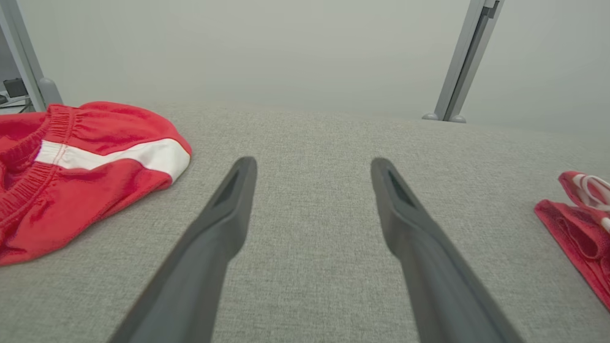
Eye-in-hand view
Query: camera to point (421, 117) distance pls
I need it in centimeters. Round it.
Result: 71 centimeters
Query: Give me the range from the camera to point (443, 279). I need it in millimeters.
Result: 64 millimeters
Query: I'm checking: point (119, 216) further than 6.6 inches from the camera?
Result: Yes
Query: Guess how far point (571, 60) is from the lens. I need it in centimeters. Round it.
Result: 59 centimeters
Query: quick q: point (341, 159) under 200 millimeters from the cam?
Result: No
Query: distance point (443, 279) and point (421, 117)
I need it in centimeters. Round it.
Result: 72 centimeters
